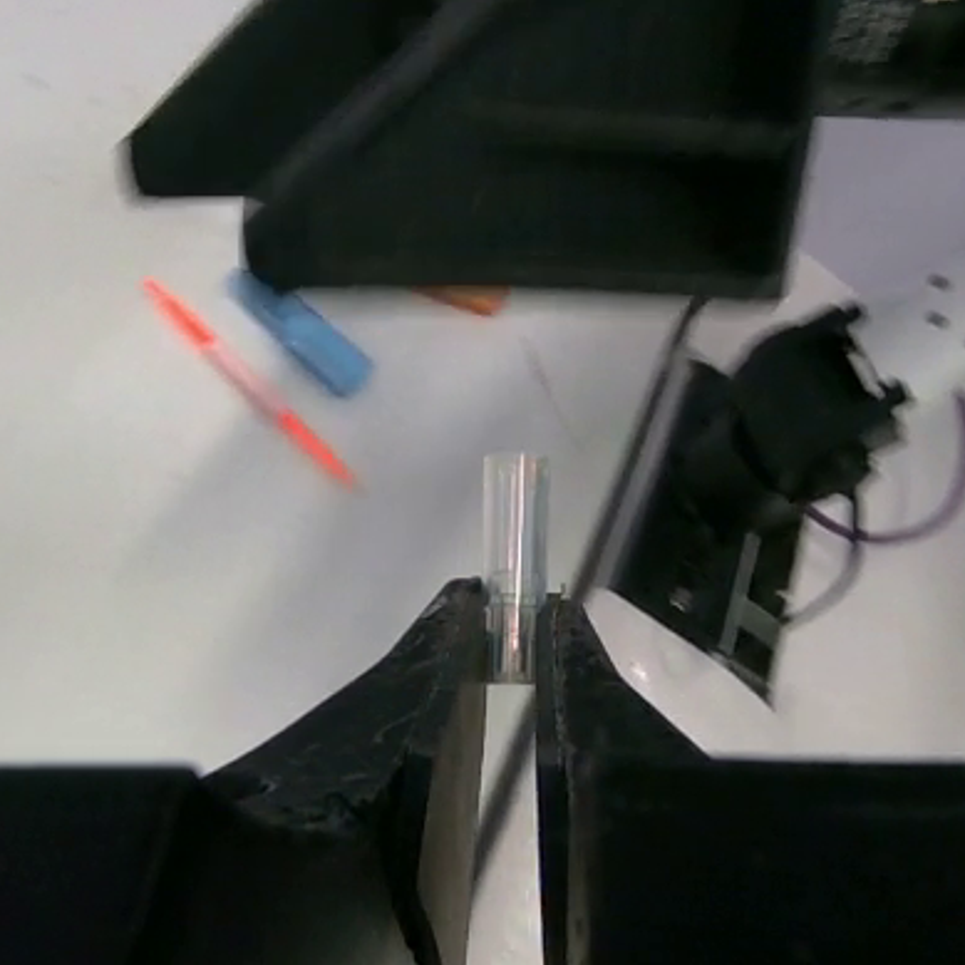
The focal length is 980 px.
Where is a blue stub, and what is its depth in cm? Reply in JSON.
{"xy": [306, 333], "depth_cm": 49.0}
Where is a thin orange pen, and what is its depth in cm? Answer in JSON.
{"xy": [179, 313], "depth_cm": 47.1}
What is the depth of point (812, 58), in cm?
13.7
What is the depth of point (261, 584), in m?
0.431
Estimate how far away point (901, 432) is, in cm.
47.3
